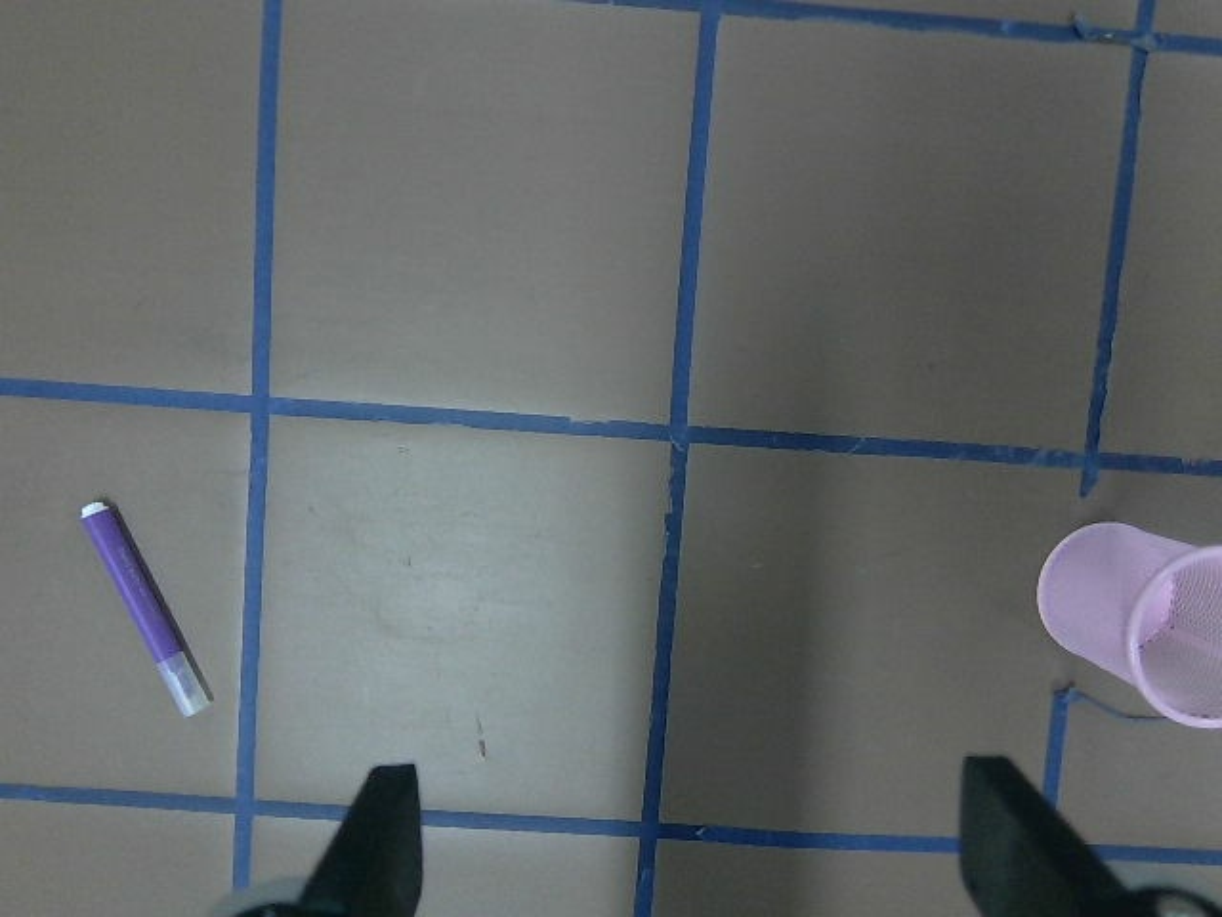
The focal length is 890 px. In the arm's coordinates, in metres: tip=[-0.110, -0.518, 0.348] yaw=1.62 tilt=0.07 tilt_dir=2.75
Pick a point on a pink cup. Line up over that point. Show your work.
Pink cup: at (1131, 597)
Spot straight below the gripper: (624, 532)
Offset right in the picture ~ 0.244 m
Offset up in the picture ~ -0.027 m
Picture right, in the arm's axes = (cos(yaw), sin(yaw)) = (cos(1.62), sin(1.62)) = (-0.049, 0.999)
Picture up, in the arm's axes = (-sin(yaw), cos(yaw)) = (-0.999, -0.049)
Move = offset right * picture right + offset up * picture up = 0.244 * (-0.049, 0.999) + (-0.027) * (-0.999, -0.049) = (0.015, 0.245) m
New position = tip + move = (-0.110, -0.518) + (0.015, 0.245) = (-0.095, -0.273) m
Distance to move = sqrt(0.015**2 + 0.245**2) = 0.245 m
Already lined up (within 0.02 m)? 0.245 >= 0.02, so no
